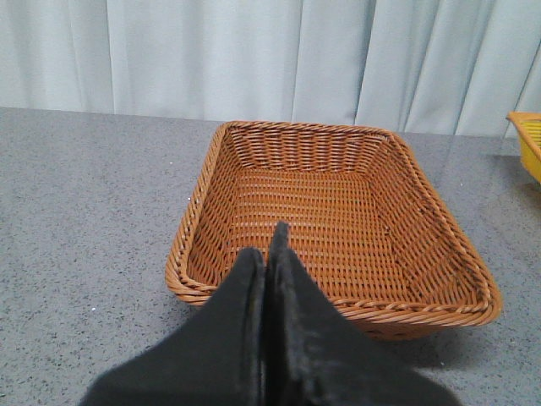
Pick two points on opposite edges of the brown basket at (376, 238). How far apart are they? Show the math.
Actual size ≈ 24.6 cm
Edges: (191, 199), (475, 251)
Size in pixels = √((475 - 191)² + (251 - 199)²) = 289 px
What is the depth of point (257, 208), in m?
0.479
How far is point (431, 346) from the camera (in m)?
0.333
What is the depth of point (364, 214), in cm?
48.0
